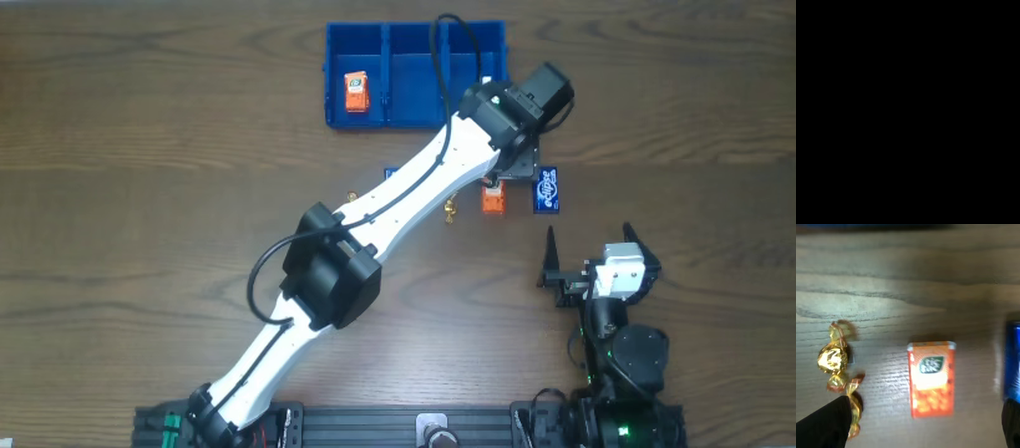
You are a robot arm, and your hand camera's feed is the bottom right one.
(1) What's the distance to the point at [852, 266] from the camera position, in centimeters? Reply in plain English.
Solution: The point at [852, 266] sits 15.7 centimeters from the camera.
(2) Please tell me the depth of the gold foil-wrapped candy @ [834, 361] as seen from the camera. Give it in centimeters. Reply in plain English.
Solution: The z-distance from the camera to the gold foil-wrapped candy @ [834, 361] is 15.8 centimeters.
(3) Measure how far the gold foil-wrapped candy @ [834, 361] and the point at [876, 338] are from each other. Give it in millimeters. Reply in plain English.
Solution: Between the gold foil-wrapped candy @ [834, 361] and the point at [876, 338], the distance is 36 millimeters.
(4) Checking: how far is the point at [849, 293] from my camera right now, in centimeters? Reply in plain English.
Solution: Relative to the camera, the point at [849, 293] sits at a depth of 16.1 centimeters.
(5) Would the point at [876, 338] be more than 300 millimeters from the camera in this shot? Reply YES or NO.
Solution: NO
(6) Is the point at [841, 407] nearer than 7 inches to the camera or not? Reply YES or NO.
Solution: YES
